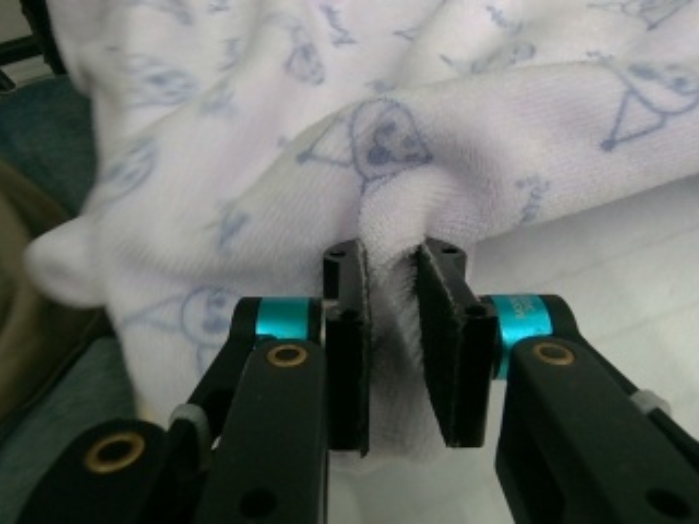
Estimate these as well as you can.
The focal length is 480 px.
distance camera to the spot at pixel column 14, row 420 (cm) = 22.5
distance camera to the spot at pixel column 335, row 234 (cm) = 11.5
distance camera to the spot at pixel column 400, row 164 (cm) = 11.8
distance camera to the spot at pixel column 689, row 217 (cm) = 13.7
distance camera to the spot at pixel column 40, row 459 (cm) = 21.7
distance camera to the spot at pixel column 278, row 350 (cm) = 7.0
